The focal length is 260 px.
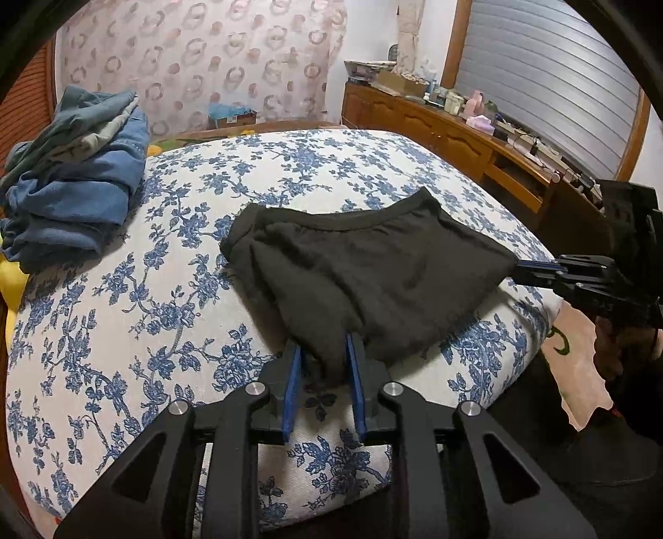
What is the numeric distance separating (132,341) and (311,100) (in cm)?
227.1

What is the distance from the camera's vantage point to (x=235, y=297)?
169mm

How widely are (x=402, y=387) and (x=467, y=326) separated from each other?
0.13 m

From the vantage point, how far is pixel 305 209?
247mm

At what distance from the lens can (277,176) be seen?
287mm

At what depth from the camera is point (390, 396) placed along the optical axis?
72 millimetres

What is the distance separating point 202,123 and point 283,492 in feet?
7.20

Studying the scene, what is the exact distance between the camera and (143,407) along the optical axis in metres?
0.11

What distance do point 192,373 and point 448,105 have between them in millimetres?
2016

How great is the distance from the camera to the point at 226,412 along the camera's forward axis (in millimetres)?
63

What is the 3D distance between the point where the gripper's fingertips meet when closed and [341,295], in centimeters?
2.9

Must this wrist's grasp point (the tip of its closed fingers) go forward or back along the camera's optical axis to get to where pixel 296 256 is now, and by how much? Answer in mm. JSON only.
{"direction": "forward", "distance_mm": 23}

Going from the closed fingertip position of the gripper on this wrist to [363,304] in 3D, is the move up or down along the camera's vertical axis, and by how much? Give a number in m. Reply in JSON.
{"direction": "up", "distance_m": 0.021}

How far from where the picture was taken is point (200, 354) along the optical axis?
0.455 ft

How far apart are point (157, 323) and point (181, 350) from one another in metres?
0.03

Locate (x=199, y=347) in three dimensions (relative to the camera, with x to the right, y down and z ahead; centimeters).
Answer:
(-7.7, 4.2, 14.2)

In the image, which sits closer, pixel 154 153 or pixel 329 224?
pixel 329 224

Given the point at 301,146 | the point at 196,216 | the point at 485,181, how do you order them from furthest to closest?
the point at 485,181, the point at 301,146, the point at 196,216

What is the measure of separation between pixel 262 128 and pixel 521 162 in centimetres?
136.8

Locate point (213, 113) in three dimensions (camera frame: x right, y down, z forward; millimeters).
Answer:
(-841, -1252, 1514)

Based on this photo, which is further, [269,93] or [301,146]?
[269,93]

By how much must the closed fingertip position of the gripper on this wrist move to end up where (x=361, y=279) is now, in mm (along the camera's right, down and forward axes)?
(22, -35, 23)

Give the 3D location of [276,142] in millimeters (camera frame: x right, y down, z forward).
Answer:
(-77, -217, 363)

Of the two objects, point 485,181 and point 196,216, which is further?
point 485,181

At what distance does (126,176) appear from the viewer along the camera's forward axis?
18.4 centimetres

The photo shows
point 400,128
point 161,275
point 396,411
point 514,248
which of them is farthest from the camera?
point 400,128

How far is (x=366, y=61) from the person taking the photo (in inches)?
64.37
